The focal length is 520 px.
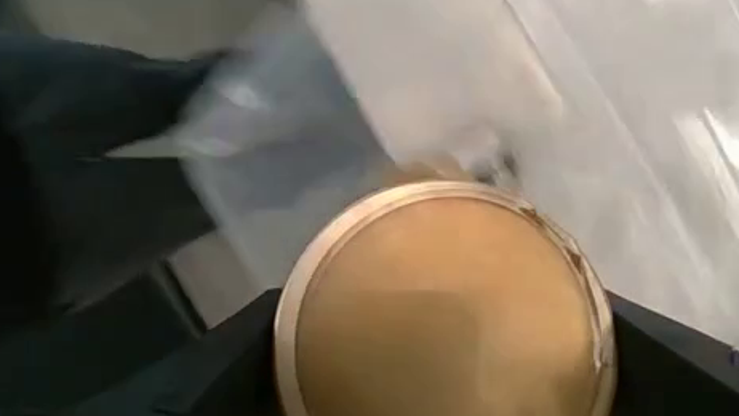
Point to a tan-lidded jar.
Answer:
(442,341)

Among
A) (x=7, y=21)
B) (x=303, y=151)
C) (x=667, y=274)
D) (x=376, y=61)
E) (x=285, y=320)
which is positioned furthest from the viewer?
(x=7, y=21)

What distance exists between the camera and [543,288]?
94 millimetres

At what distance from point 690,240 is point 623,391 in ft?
0.881

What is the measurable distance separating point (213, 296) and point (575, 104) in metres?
1.564

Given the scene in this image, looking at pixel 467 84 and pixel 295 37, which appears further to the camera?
pixel 295 37

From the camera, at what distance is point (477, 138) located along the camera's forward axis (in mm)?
352

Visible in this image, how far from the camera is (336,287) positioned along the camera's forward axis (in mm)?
94

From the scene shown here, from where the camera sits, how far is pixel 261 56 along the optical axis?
1.373 feet

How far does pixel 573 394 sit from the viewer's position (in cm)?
8.8

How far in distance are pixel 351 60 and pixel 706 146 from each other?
0.780 feet

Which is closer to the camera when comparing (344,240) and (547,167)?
(344,240)

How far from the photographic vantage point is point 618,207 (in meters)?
0.321

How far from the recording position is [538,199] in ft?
1.129

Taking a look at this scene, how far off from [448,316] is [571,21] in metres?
0.268

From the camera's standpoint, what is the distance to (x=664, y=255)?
31.5 cm

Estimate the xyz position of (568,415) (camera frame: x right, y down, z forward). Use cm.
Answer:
(3.5, 3.6, 8.8)

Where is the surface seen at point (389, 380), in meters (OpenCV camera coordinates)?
(0.004, 0.030, 0.090)
